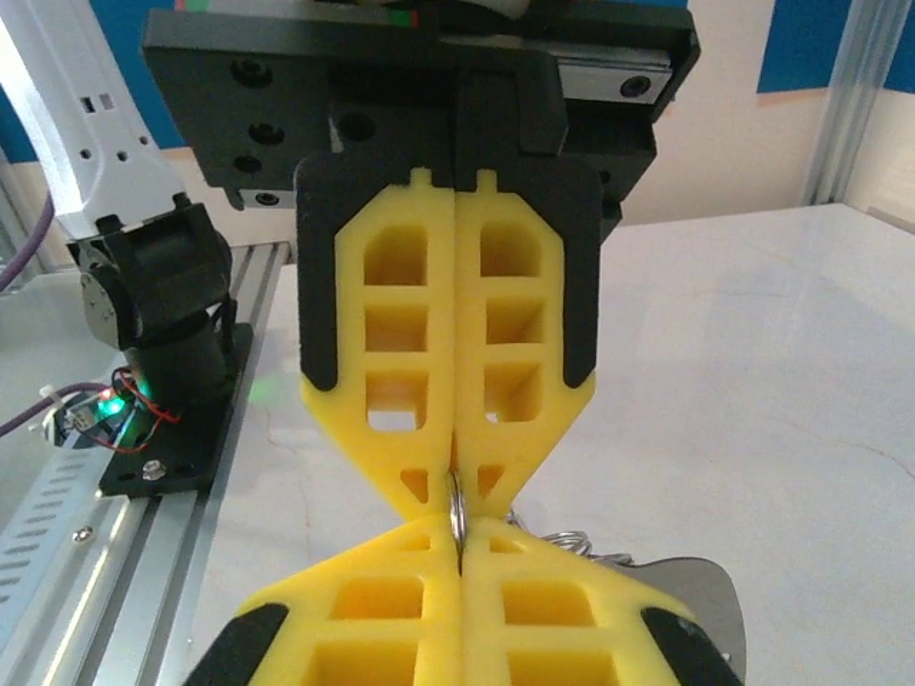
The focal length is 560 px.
**you're the gripper. is the rail @ (86, 573) less than 10 cm from your fingertips?**
no

